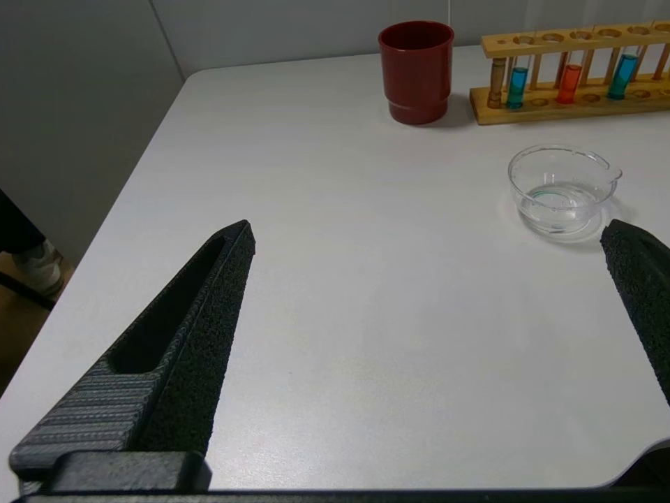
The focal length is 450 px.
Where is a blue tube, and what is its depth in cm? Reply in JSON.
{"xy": [520, 72], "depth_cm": 48.6}
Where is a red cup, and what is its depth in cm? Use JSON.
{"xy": [424, 93], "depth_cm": 49.0}
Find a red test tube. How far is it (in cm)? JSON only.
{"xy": [574, 68], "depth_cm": 48.3}
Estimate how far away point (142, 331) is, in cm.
8.3
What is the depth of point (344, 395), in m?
0.297
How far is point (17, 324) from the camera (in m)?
1.337
